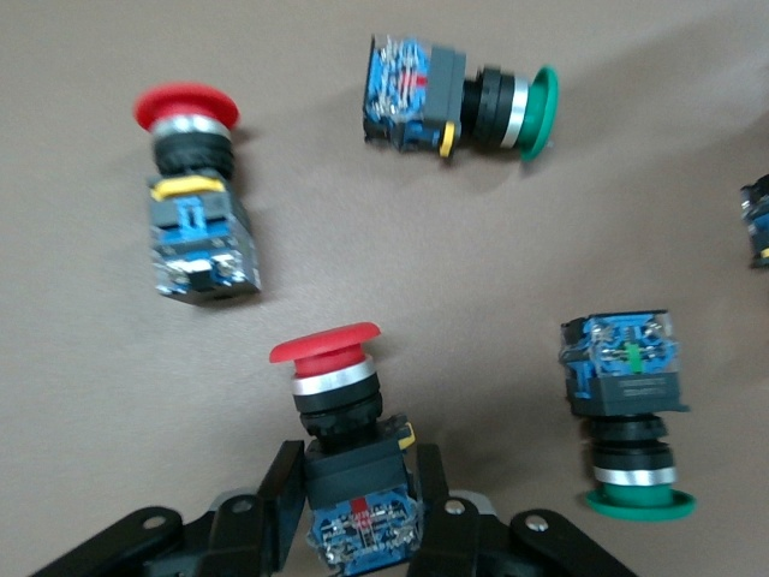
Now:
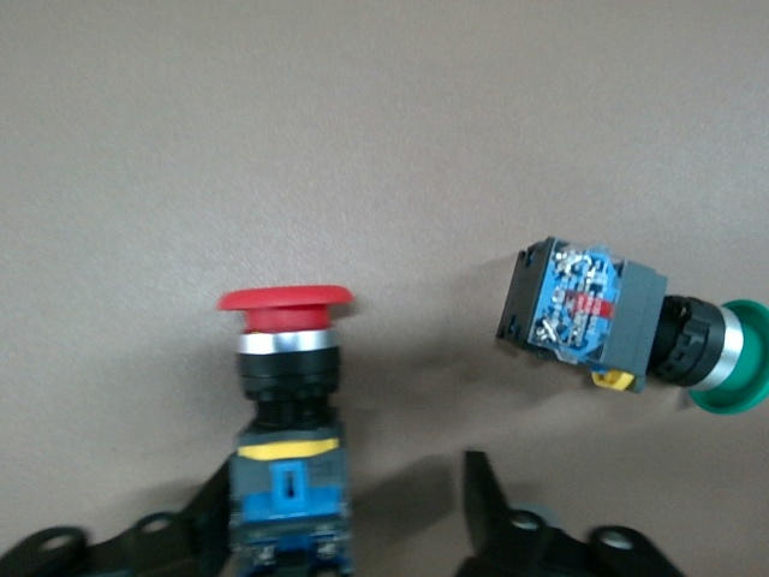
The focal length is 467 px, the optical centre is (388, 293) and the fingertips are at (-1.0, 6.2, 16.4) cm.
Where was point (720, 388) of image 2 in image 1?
[524, 136]
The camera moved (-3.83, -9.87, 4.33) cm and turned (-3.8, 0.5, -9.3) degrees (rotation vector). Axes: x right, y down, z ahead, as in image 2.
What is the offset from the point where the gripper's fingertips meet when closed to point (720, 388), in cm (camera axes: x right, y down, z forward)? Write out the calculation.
Match in image 1: (524, 136)
Lens distortion: small
Corrected for the turn = (524, 136) rotated by (3.8, -0.5, 9.3) degrees = (549, 126)
Parallax in y = 126 - 388 = -262 px
Pixels from centre = 126 - 293 = -167 px
Depth = (focal length × move down - pixels from centre × move ahead) / parallax = (467 × (-9.87) - (-167) × 4.33) / (-262) = (-4609.29 - (-723.11)) / (-262) = -3886.18 / (-262) = 14.8 cm
Right of the camera ≈ 10.7 cm
Down from the camera ≈ 3.1 cm
From the fingertips = (right, down, depth) - fingertips = (10.7, 3.1, 14.8) - (-1.0, 6.2, 16.4) = (11.7, -3.1, -1.6) cm
Is that point where the fingertips would close? no
